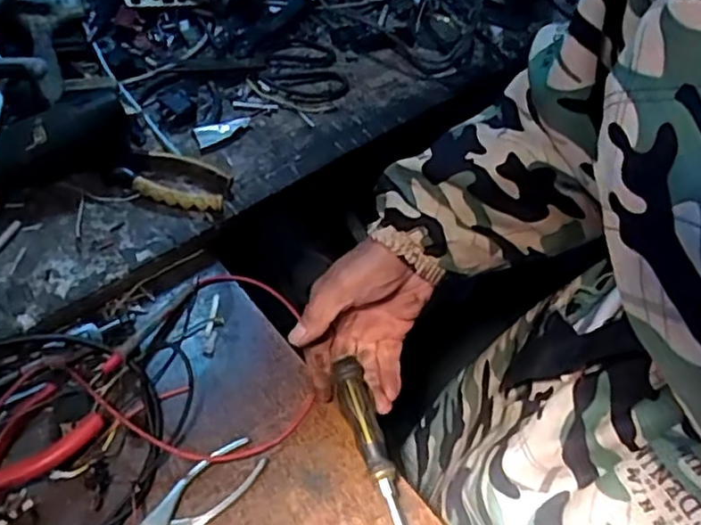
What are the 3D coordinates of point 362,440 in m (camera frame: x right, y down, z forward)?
(0.009, 0.129, 0.479)

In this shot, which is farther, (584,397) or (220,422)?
(220,422)

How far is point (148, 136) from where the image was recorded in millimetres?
632

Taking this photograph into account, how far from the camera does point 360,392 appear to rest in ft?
1.654

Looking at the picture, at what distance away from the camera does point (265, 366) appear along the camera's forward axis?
1.792 ft

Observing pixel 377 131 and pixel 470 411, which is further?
pixel 377 131

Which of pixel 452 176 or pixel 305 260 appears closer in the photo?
pixel 452 176

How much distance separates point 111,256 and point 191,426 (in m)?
0.158

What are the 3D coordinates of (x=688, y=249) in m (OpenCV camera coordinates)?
(0.132, -0.005, 0.254)

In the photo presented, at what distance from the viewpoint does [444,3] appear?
84.3 cm

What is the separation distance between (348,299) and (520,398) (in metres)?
0.150

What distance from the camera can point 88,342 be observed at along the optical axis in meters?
0.510

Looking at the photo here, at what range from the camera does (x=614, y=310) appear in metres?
0.438

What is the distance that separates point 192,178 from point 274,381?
0.205 metres

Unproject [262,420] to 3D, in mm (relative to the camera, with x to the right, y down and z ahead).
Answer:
(-69, 124, 520)

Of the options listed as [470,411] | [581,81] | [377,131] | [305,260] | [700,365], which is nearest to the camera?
[700,365]

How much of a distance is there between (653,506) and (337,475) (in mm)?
227

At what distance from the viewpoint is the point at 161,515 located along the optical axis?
1.488ft

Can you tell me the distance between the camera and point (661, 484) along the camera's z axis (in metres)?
0.355

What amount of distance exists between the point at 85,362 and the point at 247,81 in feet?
1.106

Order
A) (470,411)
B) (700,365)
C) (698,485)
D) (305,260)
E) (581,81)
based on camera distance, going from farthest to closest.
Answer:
(305,260) → (470,411) → (581,81) → (698,485) → (700,365)

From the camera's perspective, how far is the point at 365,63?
0.759 metres

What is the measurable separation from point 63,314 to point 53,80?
0.663 ft
